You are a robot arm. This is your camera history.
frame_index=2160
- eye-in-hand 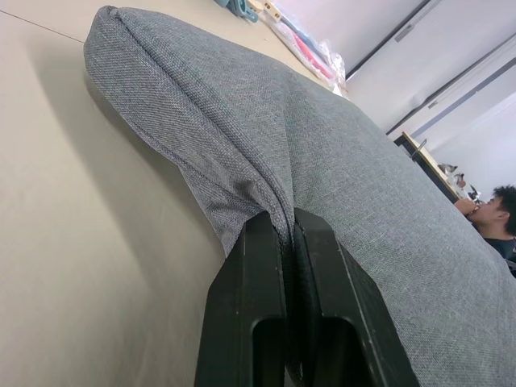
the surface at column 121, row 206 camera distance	11 cm
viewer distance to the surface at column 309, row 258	7 cm
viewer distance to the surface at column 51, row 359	7 cm
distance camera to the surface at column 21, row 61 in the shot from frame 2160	13 cm
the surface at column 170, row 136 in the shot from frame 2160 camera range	10 cm
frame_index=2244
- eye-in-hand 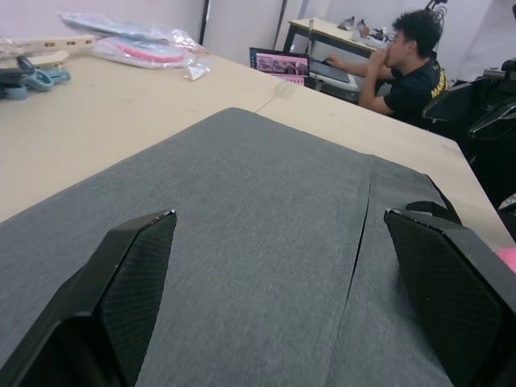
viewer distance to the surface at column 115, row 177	28 cm
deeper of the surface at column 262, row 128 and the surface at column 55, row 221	The surface at column 262, row 128
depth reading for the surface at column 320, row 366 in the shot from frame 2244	17 cm
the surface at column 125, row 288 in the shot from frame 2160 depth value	10 cm
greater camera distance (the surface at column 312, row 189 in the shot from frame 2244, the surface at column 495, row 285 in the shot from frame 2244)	The surface at column 312, row 189 in the shot from frame 2244
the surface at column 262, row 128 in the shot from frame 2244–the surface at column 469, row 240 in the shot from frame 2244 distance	41 cm
